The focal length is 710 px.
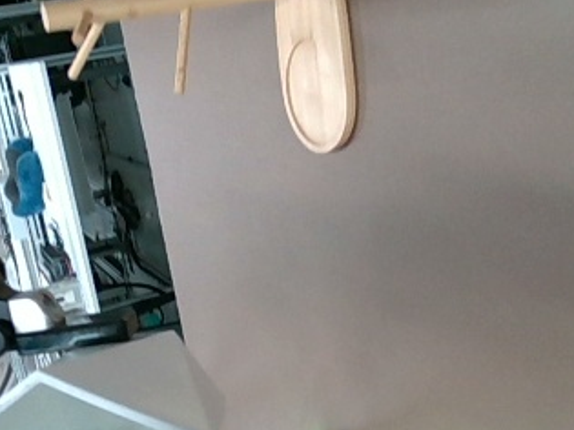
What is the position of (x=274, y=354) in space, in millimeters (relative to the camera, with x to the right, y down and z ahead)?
(-24, 248, 1243)

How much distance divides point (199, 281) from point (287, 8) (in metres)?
0.75

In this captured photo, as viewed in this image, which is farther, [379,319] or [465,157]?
[379,319]

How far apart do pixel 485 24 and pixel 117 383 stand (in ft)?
1.74

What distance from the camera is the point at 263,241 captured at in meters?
1.17

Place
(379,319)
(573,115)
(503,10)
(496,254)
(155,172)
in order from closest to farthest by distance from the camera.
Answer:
(573,115) < (503,10) < (496,254) < (379,319) < (155,172)

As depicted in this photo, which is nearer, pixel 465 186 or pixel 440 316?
pixel 465 186

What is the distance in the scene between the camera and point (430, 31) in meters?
0.70

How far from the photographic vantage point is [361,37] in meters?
0.80

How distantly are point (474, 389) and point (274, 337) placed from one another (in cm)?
51.4

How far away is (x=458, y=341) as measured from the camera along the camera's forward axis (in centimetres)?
77.0

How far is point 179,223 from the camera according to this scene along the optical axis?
1.53 metres

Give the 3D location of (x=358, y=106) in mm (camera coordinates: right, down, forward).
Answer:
(80, -124, 839)

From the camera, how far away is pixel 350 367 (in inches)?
39.26

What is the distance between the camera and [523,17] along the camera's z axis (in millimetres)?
602

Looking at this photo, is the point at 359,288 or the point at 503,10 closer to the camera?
the point at 503,10

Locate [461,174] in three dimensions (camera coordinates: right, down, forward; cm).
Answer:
(16.9, -3.9, 71.0)

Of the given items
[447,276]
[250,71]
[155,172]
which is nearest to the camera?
[447,276]

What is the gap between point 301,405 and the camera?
1188 mm

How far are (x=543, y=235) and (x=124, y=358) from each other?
1.605ft

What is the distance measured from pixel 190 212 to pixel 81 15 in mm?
749

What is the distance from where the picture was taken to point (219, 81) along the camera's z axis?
3.835 feet

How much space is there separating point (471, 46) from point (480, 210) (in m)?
0.15
